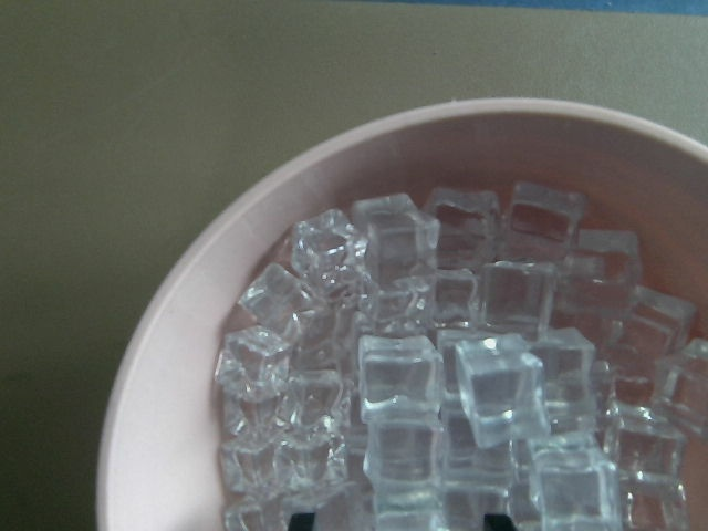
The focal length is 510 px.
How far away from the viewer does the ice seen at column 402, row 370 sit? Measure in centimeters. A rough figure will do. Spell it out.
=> Sixteen centimetres
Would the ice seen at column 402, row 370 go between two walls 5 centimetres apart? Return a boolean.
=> True
